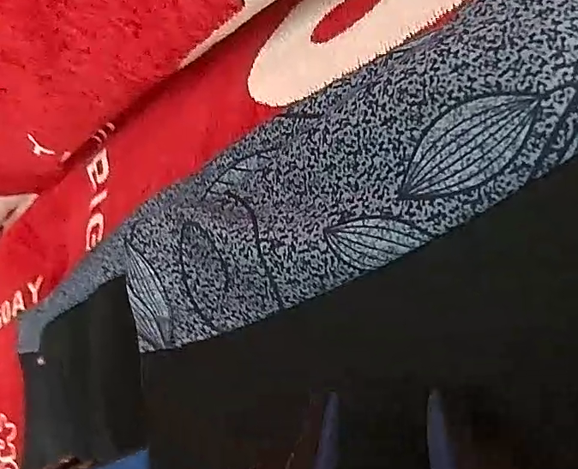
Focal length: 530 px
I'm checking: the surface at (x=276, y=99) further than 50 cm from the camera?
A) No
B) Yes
A
